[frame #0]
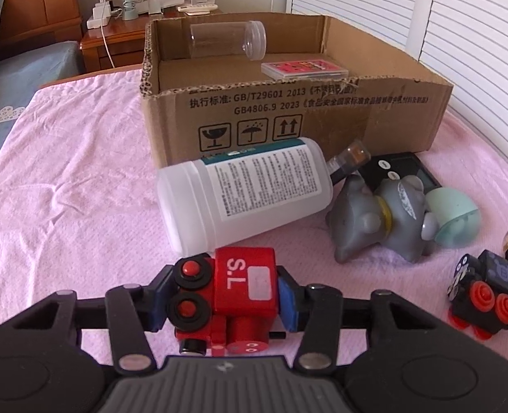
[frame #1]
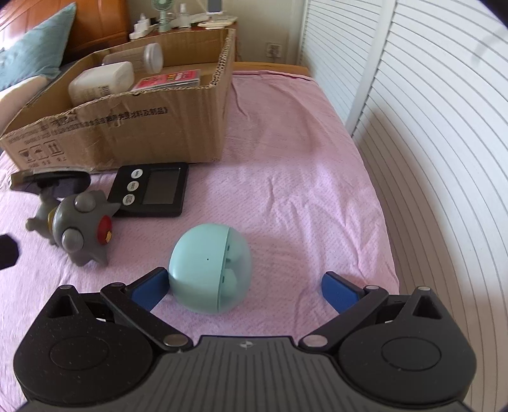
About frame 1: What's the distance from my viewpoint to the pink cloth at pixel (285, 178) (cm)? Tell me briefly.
The camera is separated from the pink cloth at pixel (285, 178) by 19.8cm.

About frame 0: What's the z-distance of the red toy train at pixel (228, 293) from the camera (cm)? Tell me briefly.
The red toy train at pixel (228, 293) appears at a camera distance of 11.7cm.

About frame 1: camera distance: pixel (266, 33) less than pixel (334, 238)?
No

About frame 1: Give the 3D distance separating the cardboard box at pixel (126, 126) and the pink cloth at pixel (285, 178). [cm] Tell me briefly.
The cardboard box at pixel (126, 126) and the pink cloth at pixel (285, 178) are 13.8cm apart.

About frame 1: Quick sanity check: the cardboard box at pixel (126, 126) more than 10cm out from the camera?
Yes

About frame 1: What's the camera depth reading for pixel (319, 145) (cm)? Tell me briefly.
Looking through the camera, pixel (319, 145) is about 21.9cm away.

